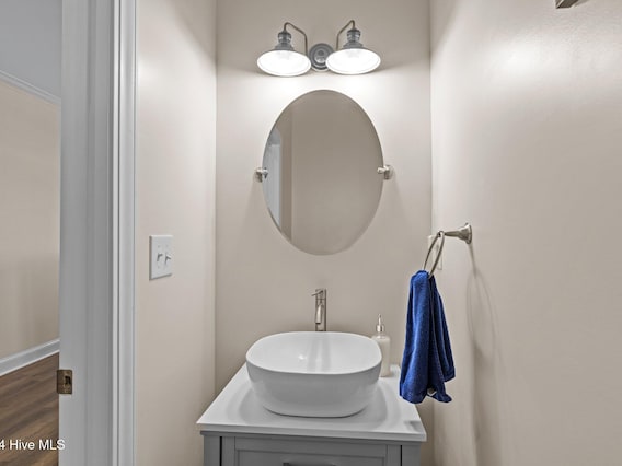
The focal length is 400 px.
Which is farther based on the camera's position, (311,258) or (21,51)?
(21,51)

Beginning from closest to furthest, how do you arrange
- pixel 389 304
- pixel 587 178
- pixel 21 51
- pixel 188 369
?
pixel 587 178
pixel 188 369
pixel 389 304
pixel 21 51

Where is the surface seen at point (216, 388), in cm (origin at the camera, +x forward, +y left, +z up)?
(163, 38, -63)

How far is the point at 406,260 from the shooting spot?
1575mm

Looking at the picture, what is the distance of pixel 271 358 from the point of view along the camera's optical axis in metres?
1.40

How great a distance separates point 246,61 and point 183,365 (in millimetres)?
1185

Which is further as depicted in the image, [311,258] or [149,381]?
[311,258]

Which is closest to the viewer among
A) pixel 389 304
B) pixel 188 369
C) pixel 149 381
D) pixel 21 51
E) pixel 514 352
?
pixel 514 352

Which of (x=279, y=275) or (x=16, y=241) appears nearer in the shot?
(x=279, y=275)

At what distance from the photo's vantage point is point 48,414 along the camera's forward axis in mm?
2226

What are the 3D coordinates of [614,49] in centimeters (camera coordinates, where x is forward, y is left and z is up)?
(42, -32, 19)

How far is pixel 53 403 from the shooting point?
2381 millimetres

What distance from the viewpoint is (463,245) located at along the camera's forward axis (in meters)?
1.07

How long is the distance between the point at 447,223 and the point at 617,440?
0.91 m

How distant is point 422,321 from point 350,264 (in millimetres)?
666

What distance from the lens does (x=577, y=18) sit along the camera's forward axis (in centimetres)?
49

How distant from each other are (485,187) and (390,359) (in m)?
0.90

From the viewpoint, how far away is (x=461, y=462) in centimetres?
110

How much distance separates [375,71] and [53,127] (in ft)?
9.65

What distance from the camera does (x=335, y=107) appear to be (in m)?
1.61

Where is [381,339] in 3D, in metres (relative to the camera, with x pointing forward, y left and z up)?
(1.44, -0.25, -0.38)

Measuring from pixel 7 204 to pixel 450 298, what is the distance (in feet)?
10.2

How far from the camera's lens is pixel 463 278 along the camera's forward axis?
1071 millimetres
